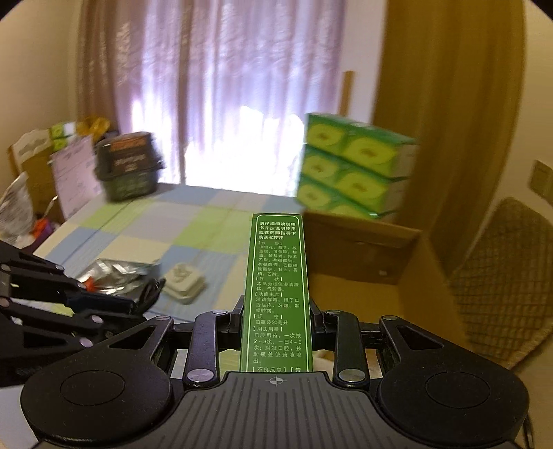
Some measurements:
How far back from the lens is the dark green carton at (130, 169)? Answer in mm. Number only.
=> 589
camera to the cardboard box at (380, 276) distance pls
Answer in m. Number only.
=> 0.453
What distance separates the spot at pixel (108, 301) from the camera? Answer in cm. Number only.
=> 15.9
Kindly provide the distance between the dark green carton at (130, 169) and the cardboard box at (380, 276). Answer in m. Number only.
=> 0.642
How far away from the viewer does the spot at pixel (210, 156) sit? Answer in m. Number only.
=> 1.500
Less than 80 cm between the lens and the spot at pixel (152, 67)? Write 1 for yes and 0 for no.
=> 0
